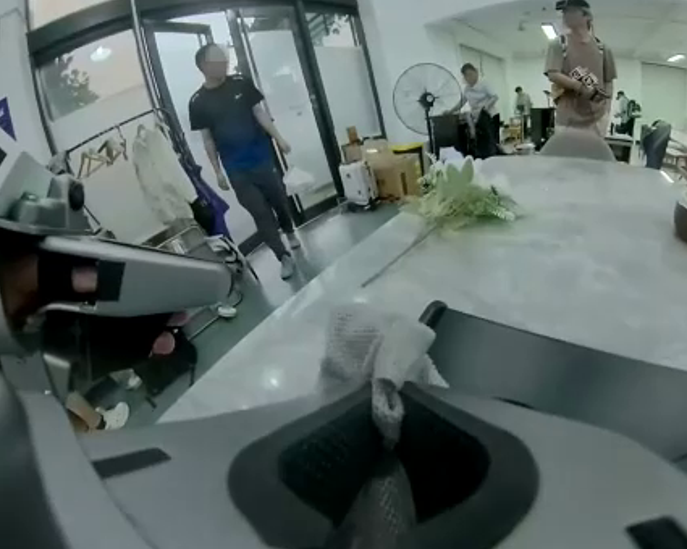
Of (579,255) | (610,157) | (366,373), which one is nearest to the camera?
(366,373)

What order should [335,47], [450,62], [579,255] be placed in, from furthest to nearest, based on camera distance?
[450,62], [335,47], [579,255]

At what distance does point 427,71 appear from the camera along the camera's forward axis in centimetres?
200.2

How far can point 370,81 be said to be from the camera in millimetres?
2622

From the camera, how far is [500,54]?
3.132m

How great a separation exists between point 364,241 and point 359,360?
329 mm

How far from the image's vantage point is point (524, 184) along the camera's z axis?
43.8 cm

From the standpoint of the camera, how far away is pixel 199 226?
1.704 metres

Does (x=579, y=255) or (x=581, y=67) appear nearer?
(x=579, y=255)

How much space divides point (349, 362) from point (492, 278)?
221 millimetres

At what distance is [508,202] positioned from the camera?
0.322 meters

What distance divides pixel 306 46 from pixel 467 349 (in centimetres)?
313.9

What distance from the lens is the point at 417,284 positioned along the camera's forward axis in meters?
0.289

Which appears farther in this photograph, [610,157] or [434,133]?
[434,133]

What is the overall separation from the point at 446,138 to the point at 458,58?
2.092m

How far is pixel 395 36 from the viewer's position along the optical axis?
2250 millimetres

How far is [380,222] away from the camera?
2.202 m

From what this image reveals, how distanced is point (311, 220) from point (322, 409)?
8.970ft

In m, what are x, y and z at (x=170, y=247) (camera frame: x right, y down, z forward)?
(-1.081, -0.151, 1.406)

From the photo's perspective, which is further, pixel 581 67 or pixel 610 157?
pixel 581 67

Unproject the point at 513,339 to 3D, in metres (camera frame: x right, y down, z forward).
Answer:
(0.095, 0.039, 0.116)

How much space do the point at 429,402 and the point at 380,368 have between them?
25 mm

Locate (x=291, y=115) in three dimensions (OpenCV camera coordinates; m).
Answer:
(-0.585, -1.616, 2.250)
